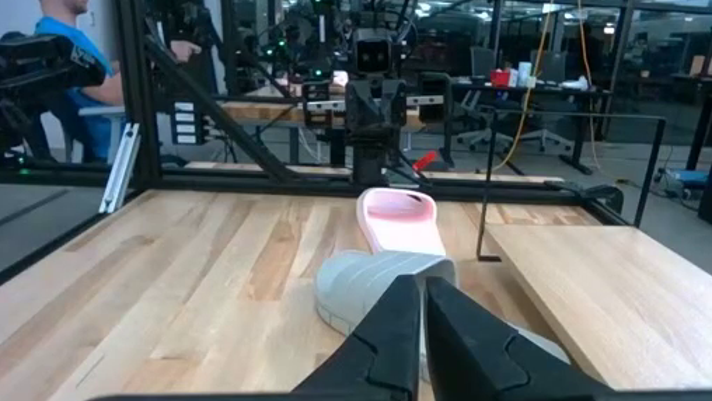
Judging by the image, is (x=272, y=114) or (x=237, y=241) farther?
(x=272, y=114)

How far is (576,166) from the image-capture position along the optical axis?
4453 millimetres

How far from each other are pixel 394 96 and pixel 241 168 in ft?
1.30

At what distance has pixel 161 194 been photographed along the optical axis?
2.478ft

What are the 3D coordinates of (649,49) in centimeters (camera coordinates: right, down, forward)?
(276.3, -142.1, 414.7)

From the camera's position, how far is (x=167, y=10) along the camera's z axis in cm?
192.9

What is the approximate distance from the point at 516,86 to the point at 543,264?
371.5 cm

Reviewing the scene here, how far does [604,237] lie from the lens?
1.679ft

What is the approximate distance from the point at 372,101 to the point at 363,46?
7.6cm

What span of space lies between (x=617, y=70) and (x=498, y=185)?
4.25 metres

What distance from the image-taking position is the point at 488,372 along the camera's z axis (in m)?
0.06

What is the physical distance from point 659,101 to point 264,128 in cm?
411.1

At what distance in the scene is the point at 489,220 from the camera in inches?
26.58

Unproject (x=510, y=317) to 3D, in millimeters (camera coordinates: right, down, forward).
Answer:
(149, 112, 427)

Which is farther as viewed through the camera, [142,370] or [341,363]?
[142,370]

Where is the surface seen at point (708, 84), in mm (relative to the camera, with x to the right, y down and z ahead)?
(2751, -906, 3394)

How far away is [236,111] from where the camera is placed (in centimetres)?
180.5

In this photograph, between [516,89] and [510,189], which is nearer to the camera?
[510,189]

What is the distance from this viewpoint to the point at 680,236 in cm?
291.5

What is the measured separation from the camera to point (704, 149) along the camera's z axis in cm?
394.6

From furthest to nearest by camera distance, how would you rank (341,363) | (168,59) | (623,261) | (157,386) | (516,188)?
(516,188) → (168,59) → (623,261) → (157,386) → (341,363)

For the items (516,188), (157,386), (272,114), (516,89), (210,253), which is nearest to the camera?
(157,386)

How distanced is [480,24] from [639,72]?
1.62 m
